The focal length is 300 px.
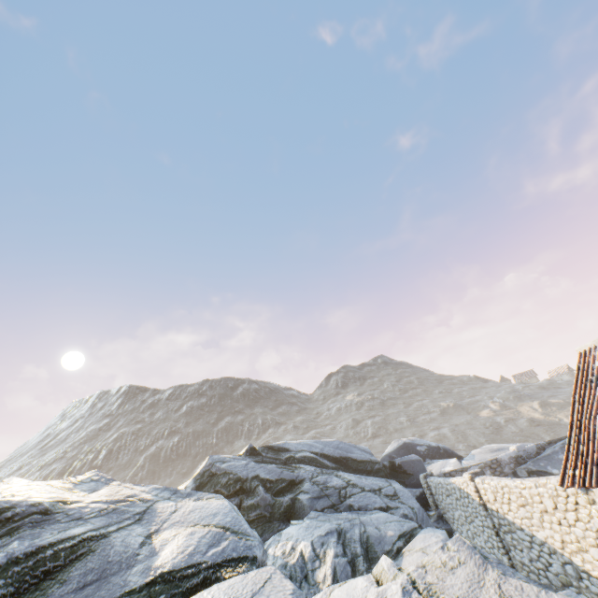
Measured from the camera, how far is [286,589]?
18.2 feet

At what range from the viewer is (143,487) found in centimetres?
1186

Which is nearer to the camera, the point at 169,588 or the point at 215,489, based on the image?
the point at 169,588

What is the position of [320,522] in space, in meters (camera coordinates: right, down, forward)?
(0.81, 8.30, 11.09)

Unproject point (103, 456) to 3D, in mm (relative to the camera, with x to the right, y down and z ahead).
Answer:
(-48733, 39196, 74438)

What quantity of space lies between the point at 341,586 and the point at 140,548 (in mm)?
6235

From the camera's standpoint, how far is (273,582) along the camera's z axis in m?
5.75

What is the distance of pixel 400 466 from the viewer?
20.0 m

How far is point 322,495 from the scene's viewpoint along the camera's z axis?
14711 mm

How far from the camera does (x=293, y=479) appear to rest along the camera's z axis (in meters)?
15.9

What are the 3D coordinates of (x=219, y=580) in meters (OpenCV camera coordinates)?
(-1.76, 6.19, 6.57)

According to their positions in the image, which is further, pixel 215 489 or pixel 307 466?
pixel 307 466

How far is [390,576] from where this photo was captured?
12.9 ft

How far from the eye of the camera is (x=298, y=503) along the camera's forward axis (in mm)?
14234

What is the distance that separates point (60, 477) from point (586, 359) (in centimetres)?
9752

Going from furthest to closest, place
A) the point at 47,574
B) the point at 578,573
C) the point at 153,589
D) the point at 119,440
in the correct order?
the point at 119,440 > the point at 578,573 > the point at 47,574 > the point at 153,589

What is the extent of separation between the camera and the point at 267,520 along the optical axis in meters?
14.4

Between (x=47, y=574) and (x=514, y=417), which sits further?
(x=514, y=417)

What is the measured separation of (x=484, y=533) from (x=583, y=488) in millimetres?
7547

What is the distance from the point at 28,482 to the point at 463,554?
14.0 metres

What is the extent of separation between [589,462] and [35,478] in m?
103

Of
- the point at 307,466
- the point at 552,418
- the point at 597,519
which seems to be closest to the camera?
the point at 597,519

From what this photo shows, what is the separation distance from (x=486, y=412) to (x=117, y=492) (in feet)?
244
